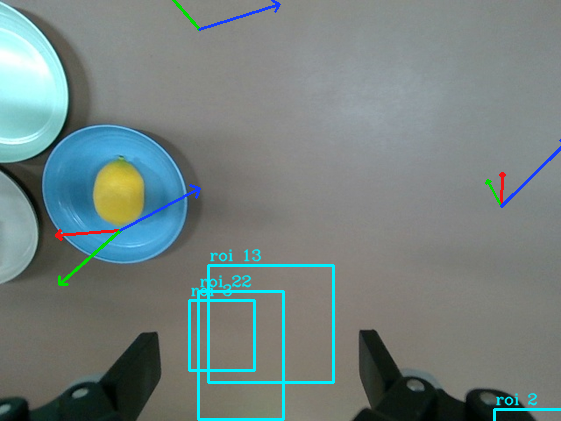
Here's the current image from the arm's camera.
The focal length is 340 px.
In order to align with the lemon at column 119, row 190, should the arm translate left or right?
left
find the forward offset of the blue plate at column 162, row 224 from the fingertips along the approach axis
about 334 millimeters
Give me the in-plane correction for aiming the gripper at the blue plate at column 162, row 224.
161 millimeters left / 2 millimeters up
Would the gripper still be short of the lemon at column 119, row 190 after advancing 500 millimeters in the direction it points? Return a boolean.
false
